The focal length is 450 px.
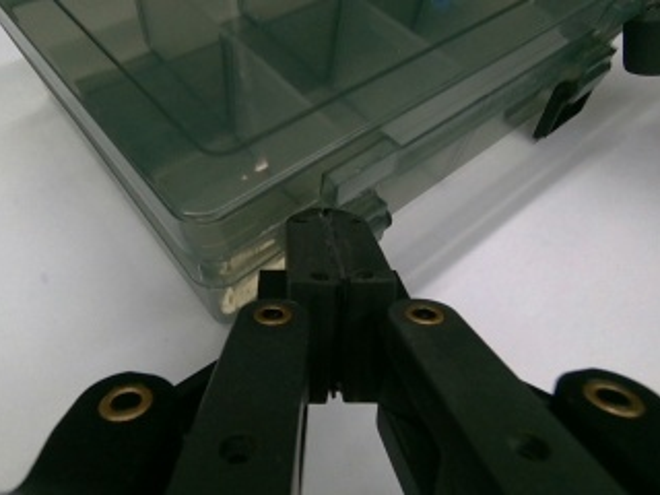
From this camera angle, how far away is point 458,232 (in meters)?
0.16

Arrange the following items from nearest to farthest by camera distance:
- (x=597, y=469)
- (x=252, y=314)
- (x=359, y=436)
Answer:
(x=597, y=469)
(x=252, y=314)
(x=359, y=436)

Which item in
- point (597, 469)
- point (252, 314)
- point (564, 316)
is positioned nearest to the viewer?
point (597, 469)

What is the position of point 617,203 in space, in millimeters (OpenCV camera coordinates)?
(106, -16, 175)

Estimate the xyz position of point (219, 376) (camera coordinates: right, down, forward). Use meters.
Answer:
(-0.015, 0.017, 0.059)

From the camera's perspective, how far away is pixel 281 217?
94mm

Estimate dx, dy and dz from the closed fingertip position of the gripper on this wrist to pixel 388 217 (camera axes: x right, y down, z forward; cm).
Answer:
(1.4, -0.9, -0.1)

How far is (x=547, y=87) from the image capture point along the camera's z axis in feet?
0.56

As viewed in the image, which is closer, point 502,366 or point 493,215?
point 502,366

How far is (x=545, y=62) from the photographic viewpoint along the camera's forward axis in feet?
0.49

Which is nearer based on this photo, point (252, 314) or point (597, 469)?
point (597, 469)

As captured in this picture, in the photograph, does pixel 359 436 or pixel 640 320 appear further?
pixel 640 320

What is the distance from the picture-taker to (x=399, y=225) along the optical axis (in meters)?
0.16

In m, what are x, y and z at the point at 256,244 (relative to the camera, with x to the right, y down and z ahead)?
(-0.016, -0.001, 0.094)

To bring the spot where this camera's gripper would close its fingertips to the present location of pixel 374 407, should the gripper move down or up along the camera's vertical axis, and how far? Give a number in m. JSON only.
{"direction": "down", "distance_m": 0.042}

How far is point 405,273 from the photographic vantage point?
0.15 m

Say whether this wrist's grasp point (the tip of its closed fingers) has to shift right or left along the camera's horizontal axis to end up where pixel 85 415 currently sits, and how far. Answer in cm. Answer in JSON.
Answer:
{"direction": "left", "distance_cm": 3.2}

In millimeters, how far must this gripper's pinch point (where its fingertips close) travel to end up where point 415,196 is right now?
63

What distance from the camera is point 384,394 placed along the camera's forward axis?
8.2cm

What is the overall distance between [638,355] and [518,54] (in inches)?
3.85

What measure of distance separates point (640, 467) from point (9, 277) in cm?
15.3

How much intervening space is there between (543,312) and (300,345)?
107 millimetres

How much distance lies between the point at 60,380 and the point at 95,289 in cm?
2.8

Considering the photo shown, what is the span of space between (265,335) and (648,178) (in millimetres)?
181

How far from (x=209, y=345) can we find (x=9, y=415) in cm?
5.4

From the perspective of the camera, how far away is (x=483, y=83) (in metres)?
0.13

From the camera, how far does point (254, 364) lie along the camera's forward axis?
0.06 m
